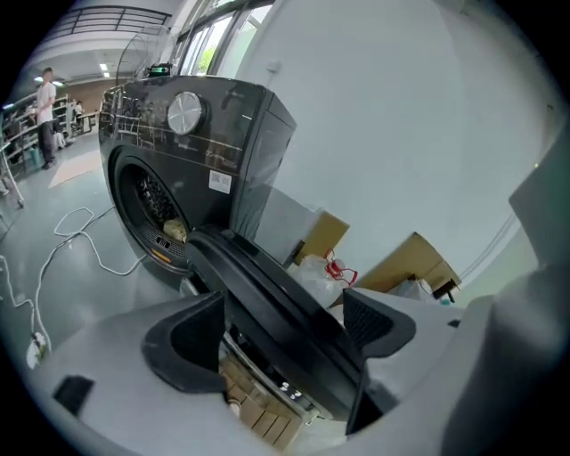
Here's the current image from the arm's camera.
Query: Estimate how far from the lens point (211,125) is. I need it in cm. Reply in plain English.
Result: Seen from the camera, point (211,125) lies at a depth of 15.3 cm.
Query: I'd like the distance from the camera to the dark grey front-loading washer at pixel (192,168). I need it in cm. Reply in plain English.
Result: The dark grey front-loading washer at pixel (192,168) is at a depth of 19.2 cm.
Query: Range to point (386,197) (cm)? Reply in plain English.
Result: Point (386,197) sits 66.7 cm from the camera.
